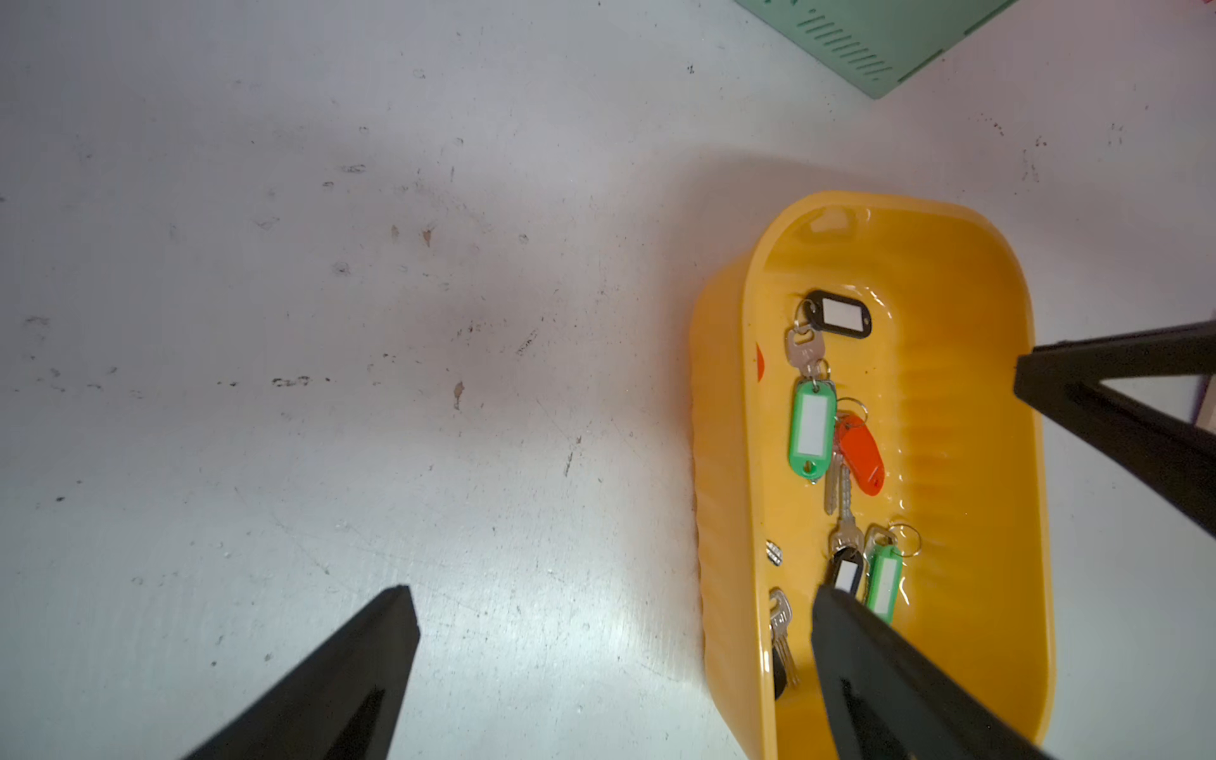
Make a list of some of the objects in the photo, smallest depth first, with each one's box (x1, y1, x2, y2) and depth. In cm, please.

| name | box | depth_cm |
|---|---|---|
| silver metal key | [770, 588, 799, 687] | 22.2 |
| yellow plastic bin | [691, 193, 1054, 760] | 22.6 |
| green key tag | [789, 381, 837, 482] | 23.1 |
| black key tag | [826, 546, 864, 597] | 23.3 |
| silver metal key | [785, 329, 826, 379] | 23.4 |
| black key tag | [802, 290, 872, 338] | 23.8 |
| red key tag | [835, 414, 885, 496] | 24.3 |
| green key tag | [866, 545, 903, 625] | 24.3 |

